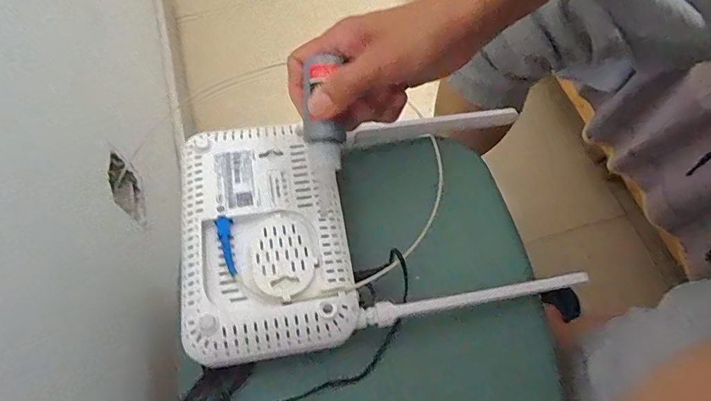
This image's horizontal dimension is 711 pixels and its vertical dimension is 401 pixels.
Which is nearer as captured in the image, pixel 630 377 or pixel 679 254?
pixel 630 377

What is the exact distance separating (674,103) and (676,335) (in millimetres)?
480

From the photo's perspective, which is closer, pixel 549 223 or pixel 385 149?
pixel 385 149

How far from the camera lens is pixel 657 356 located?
26.8cm

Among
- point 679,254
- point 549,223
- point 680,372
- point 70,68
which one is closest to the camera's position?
point 680,372

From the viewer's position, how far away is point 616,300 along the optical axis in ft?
2.551

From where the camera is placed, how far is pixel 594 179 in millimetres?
877

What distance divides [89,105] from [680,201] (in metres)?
1.382

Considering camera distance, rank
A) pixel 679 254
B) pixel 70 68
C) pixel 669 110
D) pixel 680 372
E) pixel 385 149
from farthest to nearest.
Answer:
1. pixel 70 68
2. pixel 679 254
3. pixel 669 110
4. pixel 385 149
5. pixel 680 372

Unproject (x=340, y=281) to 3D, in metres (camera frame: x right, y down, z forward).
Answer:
(-0.010, 0.056, 0.305)

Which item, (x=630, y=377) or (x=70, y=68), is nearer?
(x=630, y=377)

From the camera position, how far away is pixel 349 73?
26.7 centimetres

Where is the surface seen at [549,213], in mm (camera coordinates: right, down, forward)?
(391, 26, 879)

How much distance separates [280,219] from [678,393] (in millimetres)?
248

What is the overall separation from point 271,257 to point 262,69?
993 mm

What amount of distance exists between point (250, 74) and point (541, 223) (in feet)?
2.724

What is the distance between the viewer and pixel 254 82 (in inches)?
47.53

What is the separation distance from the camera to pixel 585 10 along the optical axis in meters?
0.403

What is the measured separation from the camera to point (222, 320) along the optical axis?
28.4 cm

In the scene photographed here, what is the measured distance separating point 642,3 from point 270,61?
37.73 inches

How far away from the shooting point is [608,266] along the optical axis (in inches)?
31.95

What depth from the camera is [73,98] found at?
119.9cm

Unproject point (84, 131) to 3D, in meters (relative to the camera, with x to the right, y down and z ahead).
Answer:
(-0.769, -0.195, 1.236)
